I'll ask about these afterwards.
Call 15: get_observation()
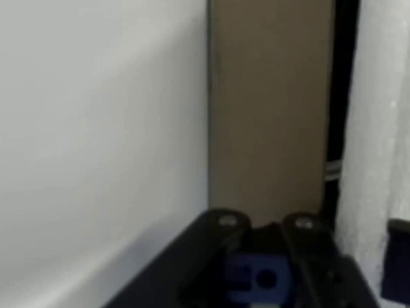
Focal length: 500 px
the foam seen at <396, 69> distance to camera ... 113 mm
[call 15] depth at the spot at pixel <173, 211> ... 155 mm
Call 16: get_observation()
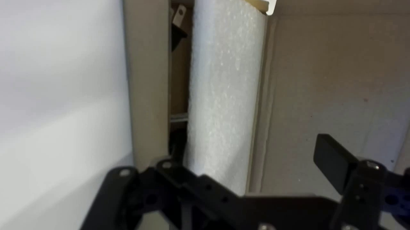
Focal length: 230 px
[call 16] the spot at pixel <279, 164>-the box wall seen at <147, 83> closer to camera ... the box wall seen at <147, 83>
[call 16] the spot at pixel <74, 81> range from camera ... 132 mm
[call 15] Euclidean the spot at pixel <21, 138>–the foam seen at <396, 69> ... 85 mm
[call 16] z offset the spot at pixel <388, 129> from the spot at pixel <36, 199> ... 62 mm
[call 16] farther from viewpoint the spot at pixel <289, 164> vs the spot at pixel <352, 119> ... the spot at pixel <289, 164>
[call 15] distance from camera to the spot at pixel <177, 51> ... 144 mm
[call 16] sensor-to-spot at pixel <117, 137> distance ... 167 mm
